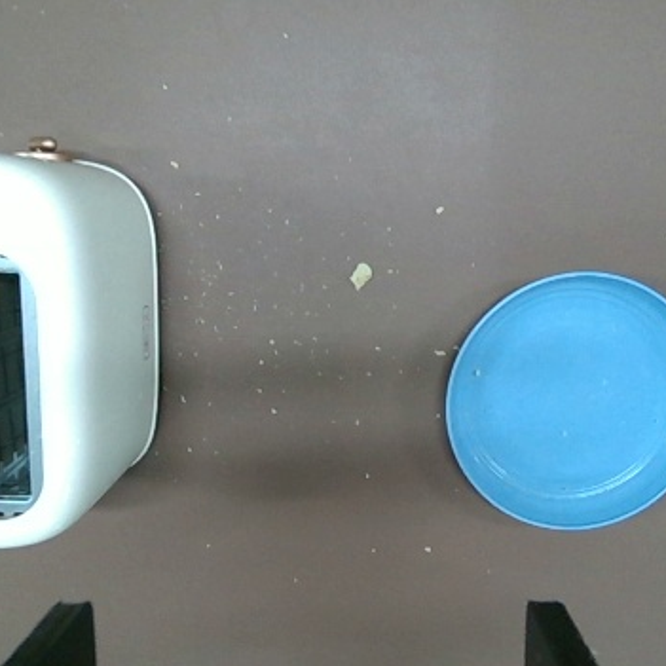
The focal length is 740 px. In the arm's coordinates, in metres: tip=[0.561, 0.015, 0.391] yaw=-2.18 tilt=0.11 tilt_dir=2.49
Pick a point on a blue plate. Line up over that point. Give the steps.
Blue plate: pixel (577, 397)
Where the gripper would land: (347, 316)
Gap right in the image: about 0.175 m
Gap up in the image: about -0.063 m
Image right, in the arm's axes = (cos(yaw), sin(yaw)) = (cos(-2.18), sin(-2.18)) = (-0.572, -0.820)
Image up, in the arm's axes = (-sin(yaw), cos(yaw)) = (0.820, -0.572)
Move = gap right * image right + gap up * image up = 0.175 * (-0.572, -0.820) + (-0.063) * (0.820, -0.572) = (-0.152, -0.107) m
Target = tip + move = (0.561, 0.015) + (-0.152, -0.107) = (0.409, -0.092) m
Length of the move = sqrt((-0.152)^2 + (-0.107)^2) = 0.186 m
Lined up already (within 0.02 m)? 0.186 >= 0.02, so no
